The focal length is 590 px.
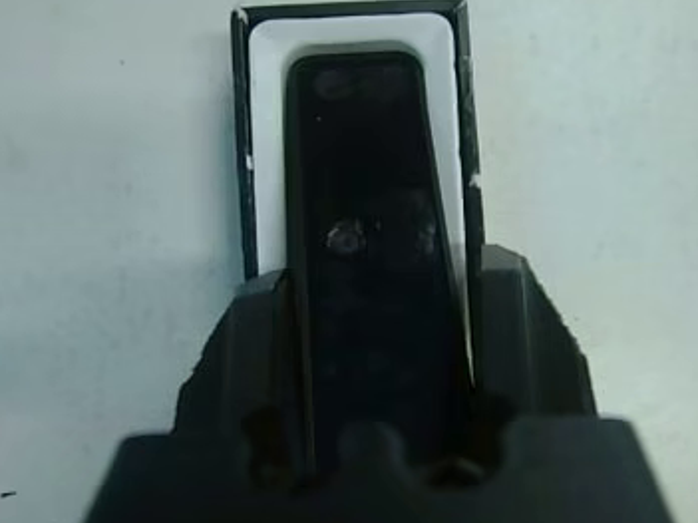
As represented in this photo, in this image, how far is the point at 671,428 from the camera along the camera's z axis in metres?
0.137

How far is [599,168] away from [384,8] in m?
0.064

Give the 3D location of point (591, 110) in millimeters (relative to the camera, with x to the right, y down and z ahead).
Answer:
(60, -37, 144)

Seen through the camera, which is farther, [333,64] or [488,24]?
[488,24]

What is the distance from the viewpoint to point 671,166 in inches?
5.61

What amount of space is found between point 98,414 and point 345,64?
0.315 feet

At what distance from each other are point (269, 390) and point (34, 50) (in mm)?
112

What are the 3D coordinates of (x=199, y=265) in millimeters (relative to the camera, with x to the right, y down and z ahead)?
(-35, 1, 142)

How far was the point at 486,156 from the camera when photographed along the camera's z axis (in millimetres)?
144

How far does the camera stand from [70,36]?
0.147 m

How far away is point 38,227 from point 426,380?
98 millimetres

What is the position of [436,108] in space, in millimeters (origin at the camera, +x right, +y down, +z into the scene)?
(17, -30, 118)

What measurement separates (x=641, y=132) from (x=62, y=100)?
139mm

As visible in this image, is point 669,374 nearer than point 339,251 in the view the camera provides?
No

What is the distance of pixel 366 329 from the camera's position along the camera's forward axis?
0.112 meters

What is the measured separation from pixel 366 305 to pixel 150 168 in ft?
0.218

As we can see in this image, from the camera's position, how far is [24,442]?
0.139 metres

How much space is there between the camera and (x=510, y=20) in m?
0.146

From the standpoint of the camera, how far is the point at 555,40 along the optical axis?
14.6 centimetres

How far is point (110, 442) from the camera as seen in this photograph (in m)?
0.138

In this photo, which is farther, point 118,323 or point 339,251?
point 118,323
